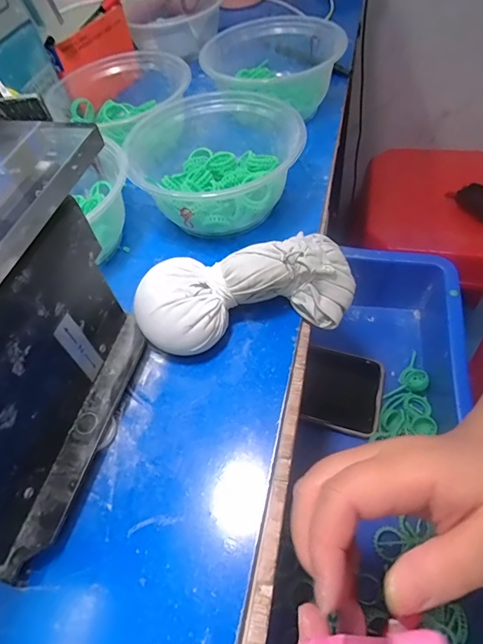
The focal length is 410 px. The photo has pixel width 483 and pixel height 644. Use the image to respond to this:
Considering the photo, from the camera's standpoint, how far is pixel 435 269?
37.8cm

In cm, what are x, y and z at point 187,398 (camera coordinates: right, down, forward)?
(-3.3, 4.7, 25.0)

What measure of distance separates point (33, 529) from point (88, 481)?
34mm

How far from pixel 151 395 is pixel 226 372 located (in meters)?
0.049

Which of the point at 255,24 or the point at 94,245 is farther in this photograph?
the point at 255,24

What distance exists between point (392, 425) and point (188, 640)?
9.60 inches

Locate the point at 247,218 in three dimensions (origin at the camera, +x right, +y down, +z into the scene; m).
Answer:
(0.004, -0.078, 0.308)

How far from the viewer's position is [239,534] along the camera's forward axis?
0.675 feet

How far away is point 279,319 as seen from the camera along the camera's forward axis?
277 millimetres

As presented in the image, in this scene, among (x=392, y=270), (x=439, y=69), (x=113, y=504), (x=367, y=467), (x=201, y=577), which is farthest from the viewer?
(x=439, y=69)

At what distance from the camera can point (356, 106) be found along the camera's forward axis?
28.77 inches

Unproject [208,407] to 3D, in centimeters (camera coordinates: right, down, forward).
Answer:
(-1.9, 5.1, 24.5)

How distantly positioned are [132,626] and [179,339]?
141mm

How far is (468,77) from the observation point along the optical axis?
2.190ft

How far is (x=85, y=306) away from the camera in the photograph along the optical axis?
8.98 inches

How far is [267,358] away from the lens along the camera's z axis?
26.0cm

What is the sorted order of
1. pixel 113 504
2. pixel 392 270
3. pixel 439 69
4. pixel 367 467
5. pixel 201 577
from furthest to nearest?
1. pixel 439 69
2. pixel 392 270
3. pixel 113 504
4. pixel 201 577
5. pixel 367 467

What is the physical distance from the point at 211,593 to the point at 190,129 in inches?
13.20

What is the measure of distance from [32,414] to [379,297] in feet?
1.123

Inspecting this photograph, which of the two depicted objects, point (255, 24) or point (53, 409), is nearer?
point (53, 409)

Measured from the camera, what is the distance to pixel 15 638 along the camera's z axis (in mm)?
192

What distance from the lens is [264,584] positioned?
7.76 inches
